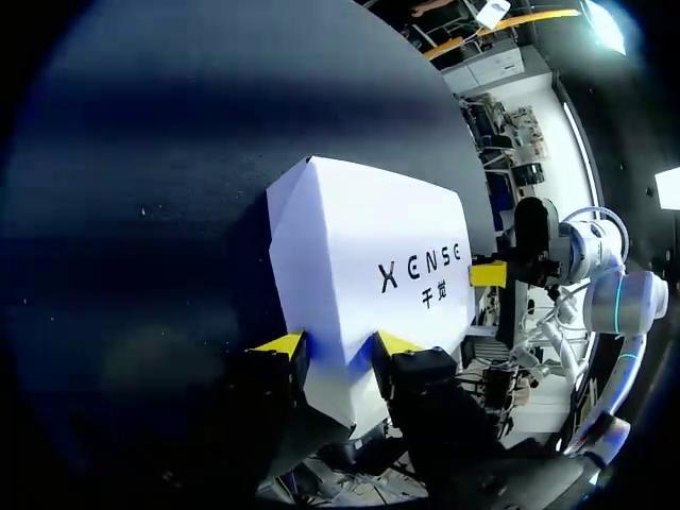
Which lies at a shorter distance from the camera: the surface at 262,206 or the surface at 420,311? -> surface at 262,206
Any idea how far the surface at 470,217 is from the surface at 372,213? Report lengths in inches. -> 13.4
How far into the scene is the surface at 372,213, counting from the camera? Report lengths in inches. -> 4.7
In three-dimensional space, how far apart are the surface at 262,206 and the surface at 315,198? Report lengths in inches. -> 1.5
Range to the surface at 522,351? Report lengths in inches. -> 47.0
